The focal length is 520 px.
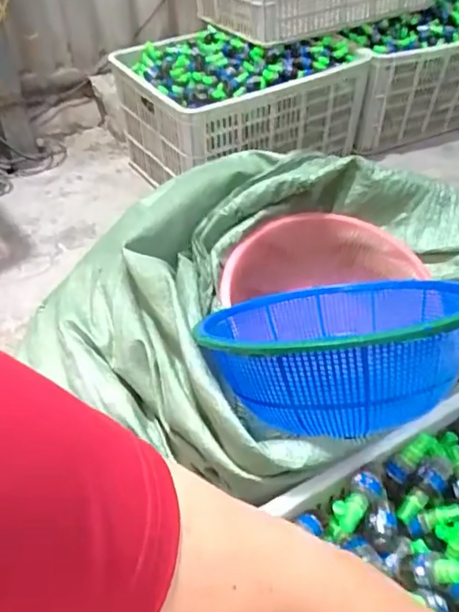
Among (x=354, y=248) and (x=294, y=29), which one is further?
(x=294, y=29)

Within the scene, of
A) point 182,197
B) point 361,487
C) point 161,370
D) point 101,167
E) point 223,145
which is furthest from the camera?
point 101,167

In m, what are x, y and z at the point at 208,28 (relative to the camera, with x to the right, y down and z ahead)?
(-0.057, -0.745, 1.384)

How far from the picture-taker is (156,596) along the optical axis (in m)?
0.20

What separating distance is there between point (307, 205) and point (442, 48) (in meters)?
0.76

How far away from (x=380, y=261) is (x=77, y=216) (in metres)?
0.83

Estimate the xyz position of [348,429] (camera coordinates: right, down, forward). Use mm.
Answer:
(124, 129, 548)

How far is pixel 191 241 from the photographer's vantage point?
2.917 ft

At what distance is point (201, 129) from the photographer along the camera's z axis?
120.1 cm

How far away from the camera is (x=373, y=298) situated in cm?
76.6

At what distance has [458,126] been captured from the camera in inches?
64.63

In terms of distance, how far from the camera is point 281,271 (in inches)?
38.11

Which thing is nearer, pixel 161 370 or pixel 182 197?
pixel 161 370

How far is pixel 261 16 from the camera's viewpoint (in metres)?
1.20

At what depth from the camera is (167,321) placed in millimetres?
680

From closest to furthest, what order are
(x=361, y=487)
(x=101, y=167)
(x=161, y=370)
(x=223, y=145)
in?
(x=361, y=487) < (x=161, y=370) < (x=223, y=145) < (x=101, y=167)

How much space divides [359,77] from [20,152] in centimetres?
94.1

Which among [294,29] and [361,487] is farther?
[294,29]

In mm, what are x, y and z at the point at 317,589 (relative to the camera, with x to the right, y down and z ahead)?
(41, 130, 242)

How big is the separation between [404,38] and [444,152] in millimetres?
390

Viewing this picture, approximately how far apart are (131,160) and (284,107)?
0.47m

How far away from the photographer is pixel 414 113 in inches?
58.36

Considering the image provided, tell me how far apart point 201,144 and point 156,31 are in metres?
0.71
